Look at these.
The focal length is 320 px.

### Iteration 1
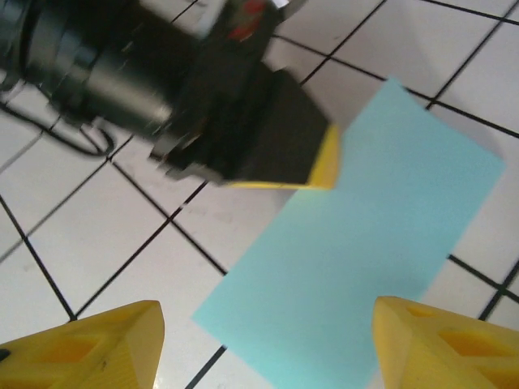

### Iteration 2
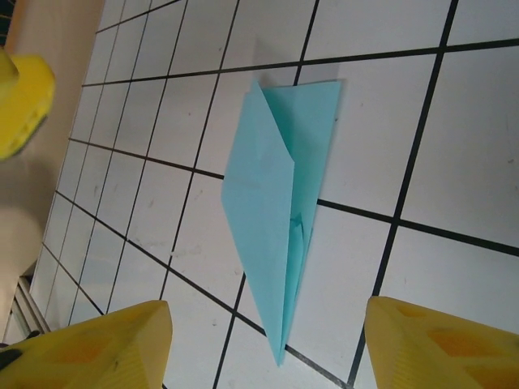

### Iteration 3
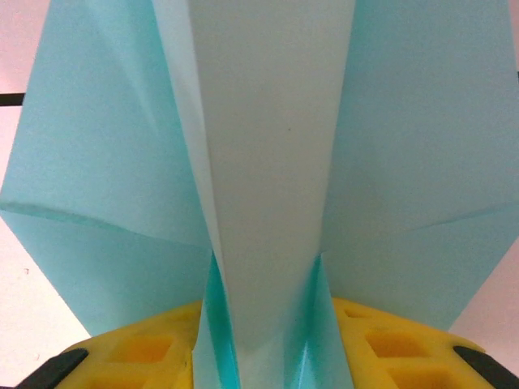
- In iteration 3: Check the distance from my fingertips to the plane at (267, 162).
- 0.045 m
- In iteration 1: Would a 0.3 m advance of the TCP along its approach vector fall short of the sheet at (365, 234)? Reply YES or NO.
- NO
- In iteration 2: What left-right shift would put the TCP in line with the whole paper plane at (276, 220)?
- right: 0.010 m
